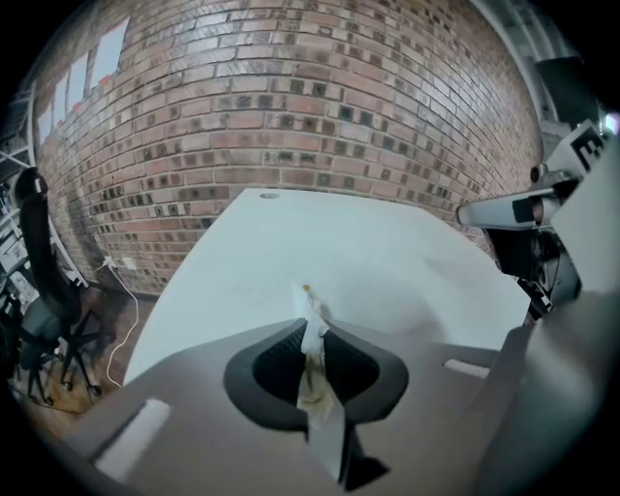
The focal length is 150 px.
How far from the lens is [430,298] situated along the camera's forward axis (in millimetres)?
156

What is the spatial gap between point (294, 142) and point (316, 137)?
7.6cm

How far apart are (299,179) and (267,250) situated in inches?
14.89

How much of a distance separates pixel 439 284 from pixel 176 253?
3.065 ft

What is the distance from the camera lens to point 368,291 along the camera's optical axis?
162 mm

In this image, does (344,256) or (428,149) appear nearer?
(344,256)

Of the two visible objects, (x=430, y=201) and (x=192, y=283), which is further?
(x=430, y=201)

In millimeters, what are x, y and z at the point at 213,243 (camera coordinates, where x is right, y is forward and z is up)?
(-145, 198, 5)

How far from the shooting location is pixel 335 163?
18.58 inches

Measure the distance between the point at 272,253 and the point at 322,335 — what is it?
0.433 ft

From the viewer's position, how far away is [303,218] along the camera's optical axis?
1.002 ft

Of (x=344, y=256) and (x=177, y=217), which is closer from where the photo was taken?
(x=344, y=256)

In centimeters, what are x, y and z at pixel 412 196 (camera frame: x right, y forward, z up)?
(48.2, 58.4, 24.1)

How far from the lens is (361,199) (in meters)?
0.52

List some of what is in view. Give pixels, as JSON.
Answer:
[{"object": "office chair", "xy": [43, 282]}, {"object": "tissue", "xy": [312, 333]}, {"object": "brick wall", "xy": [291, 106]}]

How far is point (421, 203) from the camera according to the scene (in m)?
0.61

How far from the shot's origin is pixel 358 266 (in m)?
0.20

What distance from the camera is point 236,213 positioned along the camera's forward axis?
290mm
